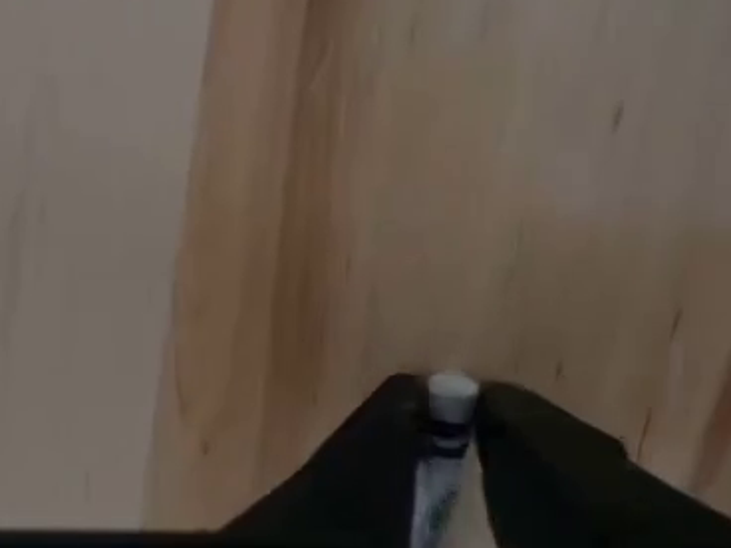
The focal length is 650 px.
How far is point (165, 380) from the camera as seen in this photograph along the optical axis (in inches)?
4.15

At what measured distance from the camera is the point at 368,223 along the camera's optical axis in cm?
9.8

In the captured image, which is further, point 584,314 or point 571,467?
point 584,314

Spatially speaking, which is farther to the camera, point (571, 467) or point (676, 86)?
point (676, 86)

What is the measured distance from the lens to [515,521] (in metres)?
0.082

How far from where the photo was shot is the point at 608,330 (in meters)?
0.097

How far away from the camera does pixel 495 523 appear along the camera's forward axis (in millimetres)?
92

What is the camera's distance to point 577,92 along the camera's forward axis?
0.092m

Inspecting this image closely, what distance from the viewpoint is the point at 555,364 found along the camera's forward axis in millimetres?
99

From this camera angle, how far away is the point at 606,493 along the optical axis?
63 mm

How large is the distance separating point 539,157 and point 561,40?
0.017 m

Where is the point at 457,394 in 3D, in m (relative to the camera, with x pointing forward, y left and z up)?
(0.097, -0.014, -0.018)

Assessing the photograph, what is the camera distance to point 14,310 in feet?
0.344

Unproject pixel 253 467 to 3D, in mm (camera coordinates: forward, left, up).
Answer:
(108, 19, -33)

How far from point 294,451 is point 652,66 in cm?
8.1

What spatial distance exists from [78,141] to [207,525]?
0.066m

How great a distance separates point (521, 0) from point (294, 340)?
61 millimetres

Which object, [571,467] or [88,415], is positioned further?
[88,415]

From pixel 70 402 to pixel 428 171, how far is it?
69mm

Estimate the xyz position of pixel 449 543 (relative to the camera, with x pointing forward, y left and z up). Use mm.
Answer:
(106, -14, -45)

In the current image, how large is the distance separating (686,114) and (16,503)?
12.7 centimetres
